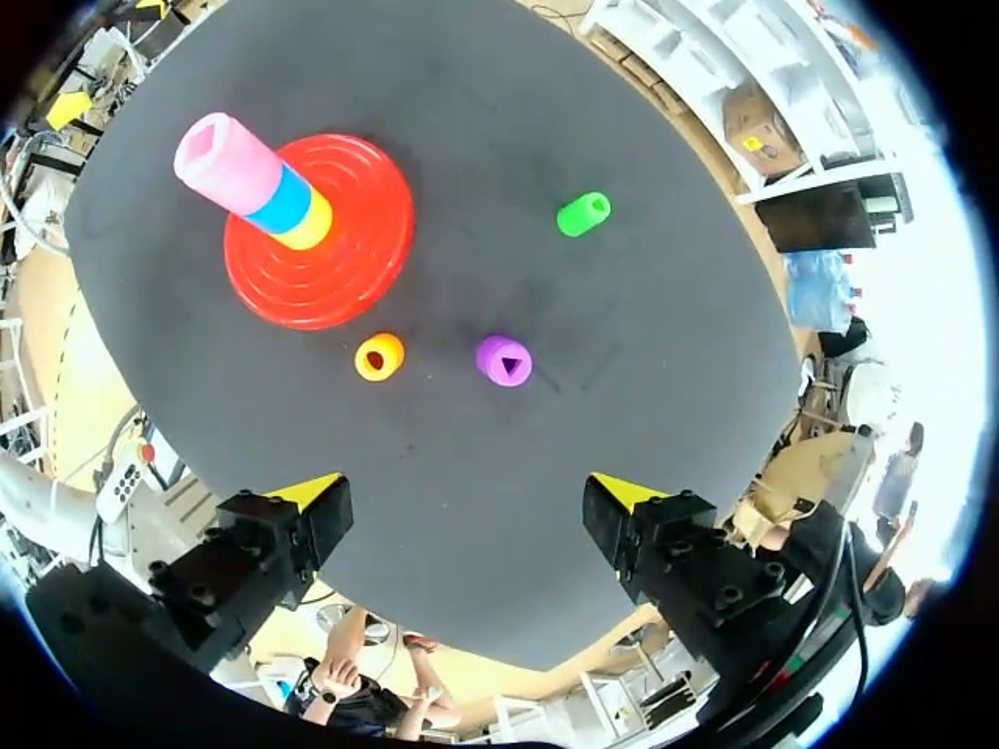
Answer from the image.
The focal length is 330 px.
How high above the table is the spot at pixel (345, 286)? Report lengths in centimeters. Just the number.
2.3
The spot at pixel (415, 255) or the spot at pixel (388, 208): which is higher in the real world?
spot at pixel (388, 208)
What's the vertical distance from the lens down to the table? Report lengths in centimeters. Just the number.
27.2
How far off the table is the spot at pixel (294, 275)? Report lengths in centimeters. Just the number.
2.6
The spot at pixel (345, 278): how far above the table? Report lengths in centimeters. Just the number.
2.3
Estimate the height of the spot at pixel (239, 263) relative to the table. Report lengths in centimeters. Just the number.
2.4
